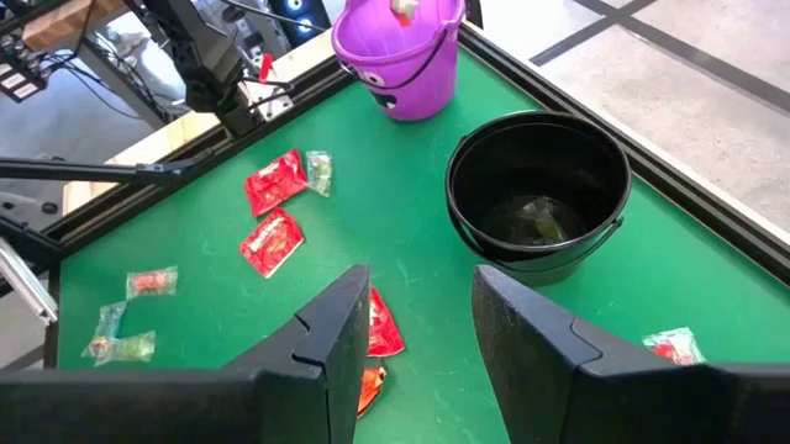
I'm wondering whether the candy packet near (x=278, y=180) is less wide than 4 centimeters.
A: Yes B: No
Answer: B
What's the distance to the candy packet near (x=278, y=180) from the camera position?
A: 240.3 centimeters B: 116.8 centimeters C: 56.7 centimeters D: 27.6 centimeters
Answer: C
